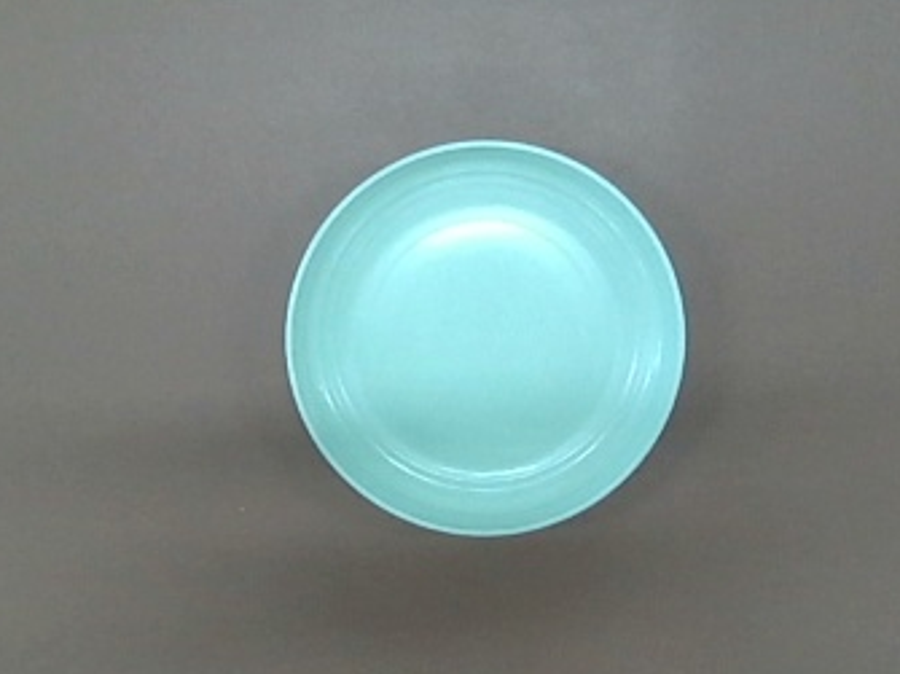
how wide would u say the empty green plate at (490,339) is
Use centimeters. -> 19.7
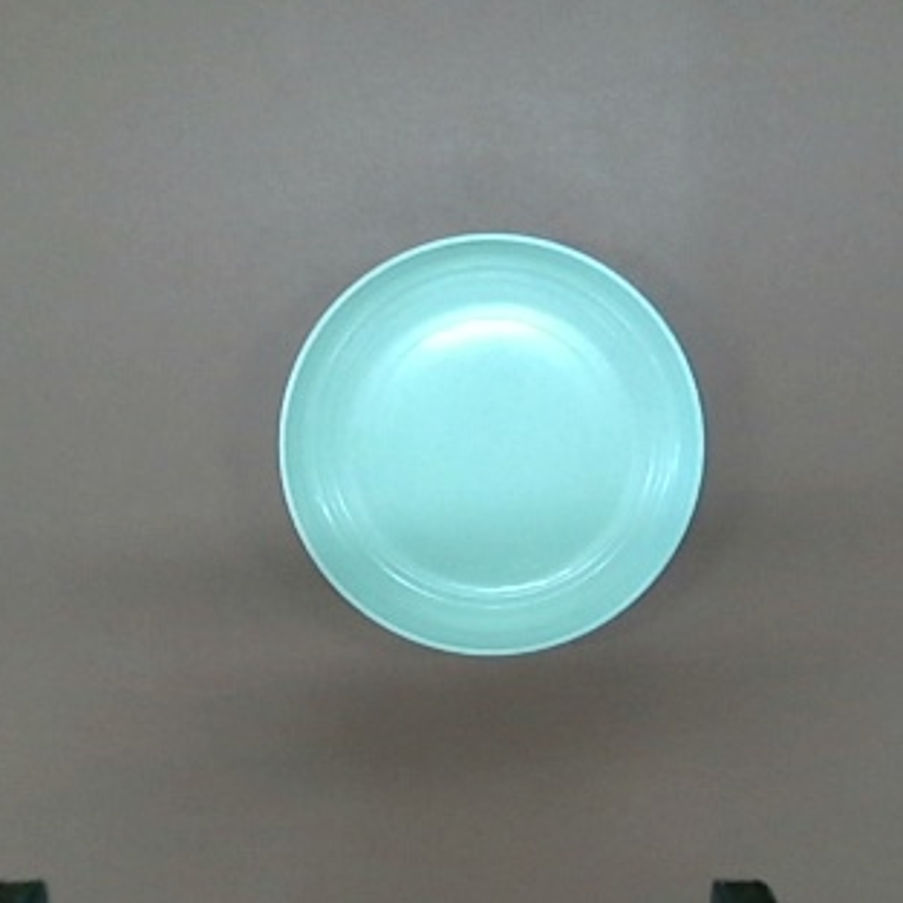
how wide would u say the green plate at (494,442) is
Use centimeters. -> 19.8
